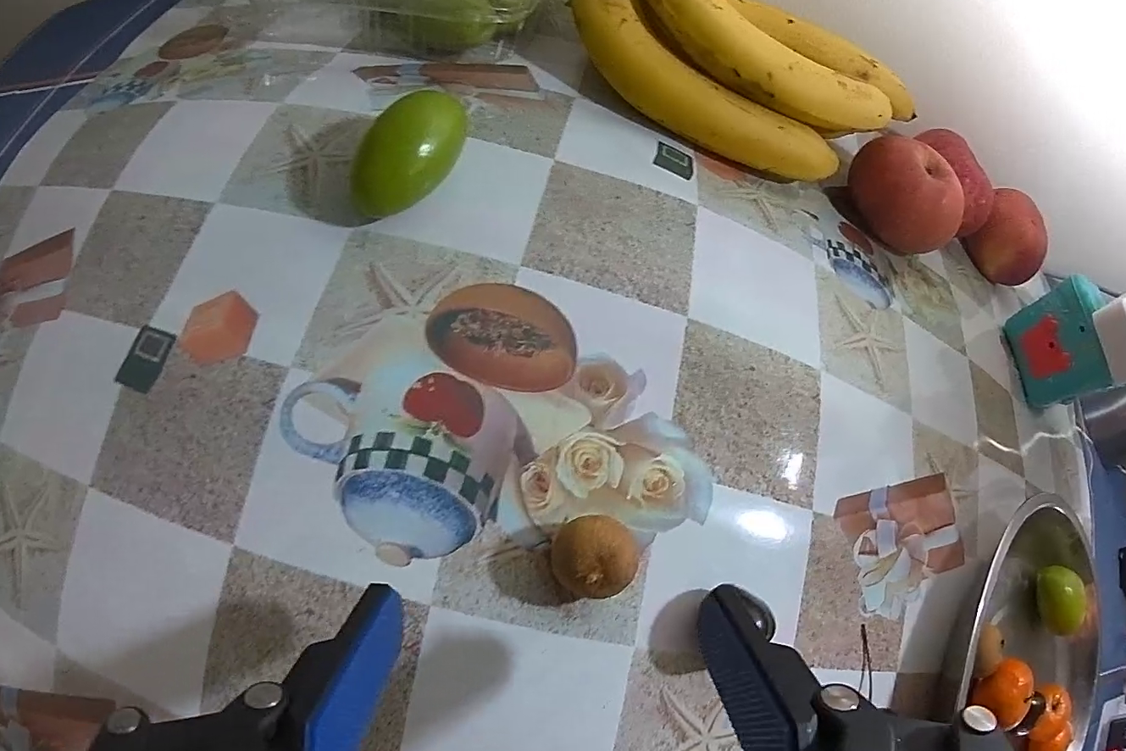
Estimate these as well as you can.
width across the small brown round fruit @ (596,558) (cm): 2.6
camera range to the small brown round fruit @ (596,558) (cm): 14.4
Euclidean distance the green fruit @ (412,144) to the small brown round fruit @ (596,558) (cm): 15.1
